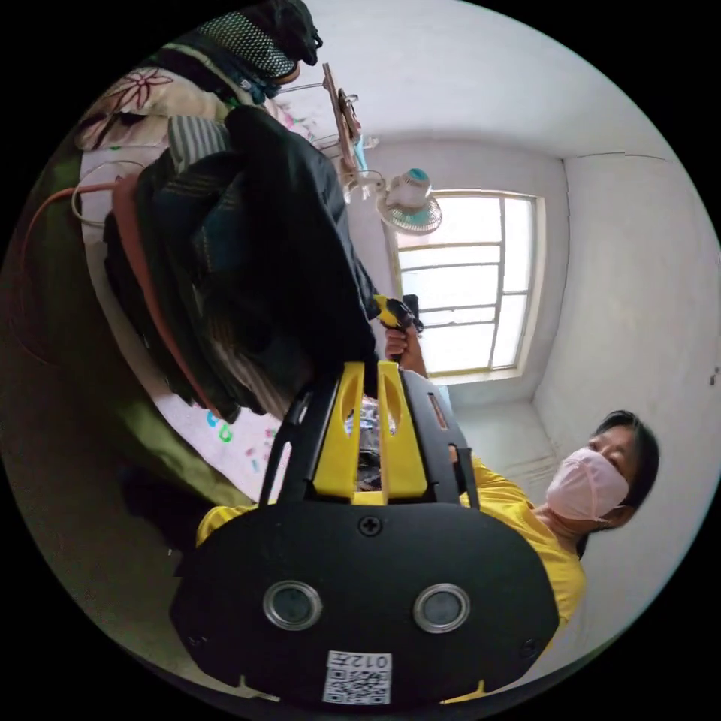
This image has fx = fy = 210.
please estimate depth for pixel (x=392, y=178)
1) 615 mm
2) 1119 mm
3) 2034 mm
1
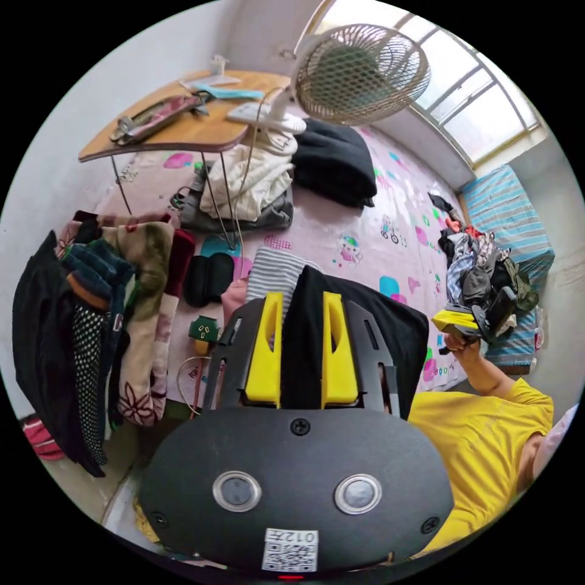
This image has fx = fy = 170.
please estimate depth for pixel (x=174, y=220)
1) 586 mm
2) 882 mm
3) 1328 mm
1
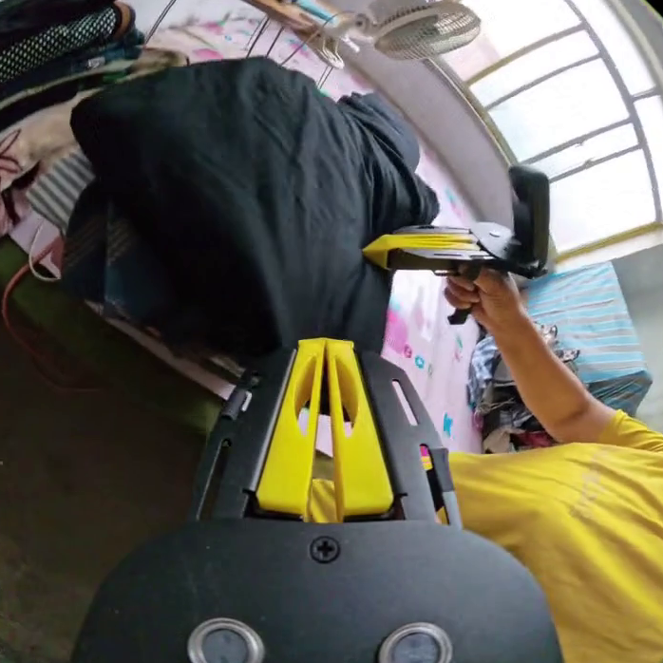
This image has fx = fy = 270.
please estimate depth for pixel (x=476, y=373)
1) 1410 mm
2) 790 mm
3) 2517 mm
1
